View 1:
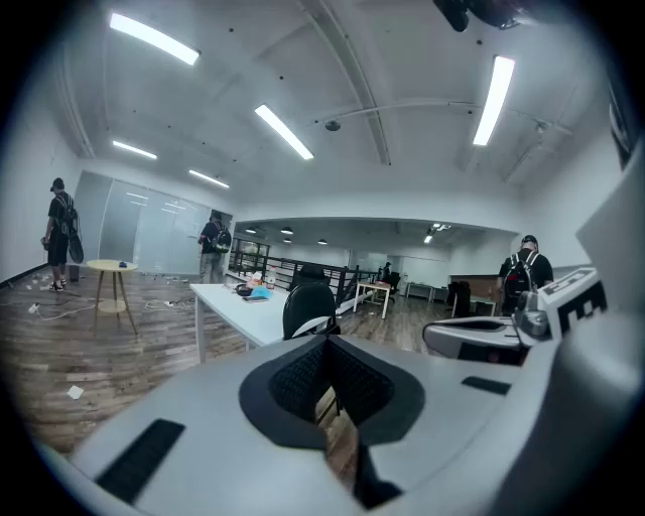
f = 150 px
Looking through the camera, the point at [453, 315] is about 3.9 meters away.
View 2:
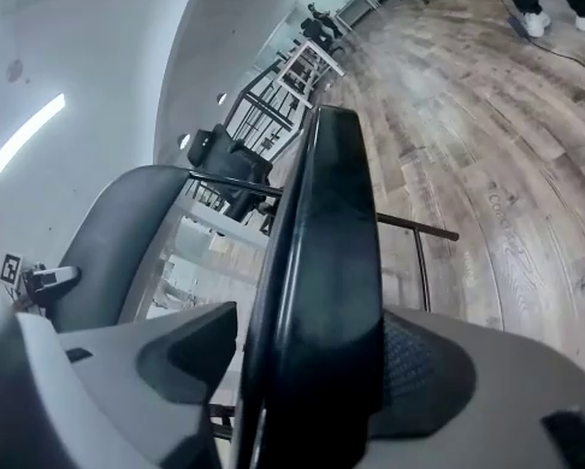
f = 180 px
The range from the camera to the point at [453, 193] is 0.5 meters.
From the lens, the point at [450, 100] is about 0.6 meters away.
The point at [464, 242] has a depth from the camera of 0.4 meters.
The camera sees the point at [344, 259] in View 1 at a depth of 5.6 meters.
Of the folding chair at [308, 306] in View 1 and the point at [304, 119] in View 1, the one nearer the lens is the folding chair at [308, 306] in View 1.
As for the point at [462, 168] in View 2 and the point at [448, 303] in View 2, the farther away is the point at [462, 168] in View 2.
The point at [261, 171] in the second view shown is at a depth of 1.1 meters.
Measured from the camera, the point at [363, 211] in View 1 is 3.2 meters away.
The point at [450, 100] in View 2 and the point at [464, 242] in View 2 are 0.7 meters apart.
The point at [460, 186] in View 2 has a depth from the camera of 0.5 meters.
